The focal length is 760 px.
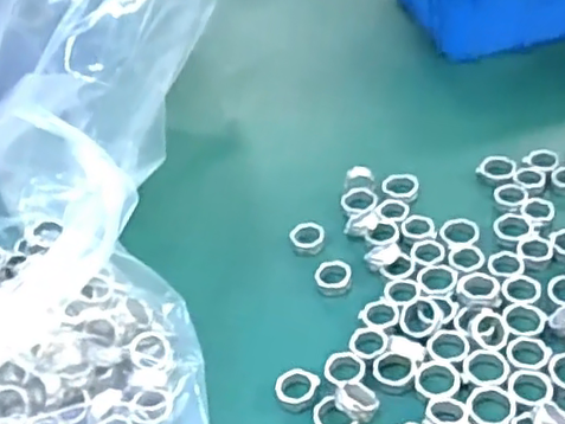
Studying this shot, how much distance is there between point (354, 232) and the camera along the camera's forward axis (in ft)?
1.506

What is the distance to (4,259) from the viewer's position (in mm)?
410

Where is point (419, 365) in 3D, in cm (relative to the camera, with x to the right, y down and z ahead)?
(6.9, 7.7, 37.9)

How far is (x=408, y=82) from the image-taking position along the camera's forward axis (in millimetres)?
600

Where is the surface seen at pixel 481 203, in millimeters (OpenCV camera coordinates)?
(124, -6, 472)

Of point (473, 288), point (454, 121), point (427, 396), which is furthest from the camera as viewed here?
point (454, 121)

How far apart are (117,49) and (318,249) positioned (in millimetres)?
163

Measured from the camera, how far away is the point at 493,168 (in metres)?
0.490

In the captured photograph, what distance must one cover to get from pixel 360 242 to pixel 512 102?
18.7 cm

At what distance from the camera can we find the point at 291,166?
0.534 m

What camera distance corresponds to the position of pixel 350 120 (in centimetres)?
57.3

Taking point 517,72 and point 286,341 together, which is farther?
point 517,72

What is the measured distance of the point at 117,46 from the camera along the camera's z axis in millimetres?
422

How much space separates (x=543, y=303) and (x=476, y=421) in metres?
0.087

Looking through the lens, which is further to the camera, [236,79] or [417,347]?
[236,79]

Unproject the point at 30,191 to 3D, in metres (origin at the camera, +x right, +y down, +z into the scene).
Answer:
(-0.152, -0.012, 0.466)

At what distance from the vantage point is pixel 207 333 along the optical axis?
0.418 meters

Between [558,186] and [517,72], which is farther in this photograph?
[517,72]

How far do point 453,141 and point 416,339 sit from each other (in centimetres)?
19.7

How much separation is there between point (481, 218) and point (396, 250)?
0.200ft

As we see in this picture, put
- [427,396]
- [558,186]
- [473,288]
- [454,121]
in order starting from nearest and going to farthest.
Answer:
1. [427,396]
2. [473,288]
3. [558,186]
4. [454,121]

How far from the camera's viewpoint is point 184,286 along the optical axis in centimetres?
44.5

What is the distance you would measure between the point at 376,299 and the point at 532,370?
0.307ft
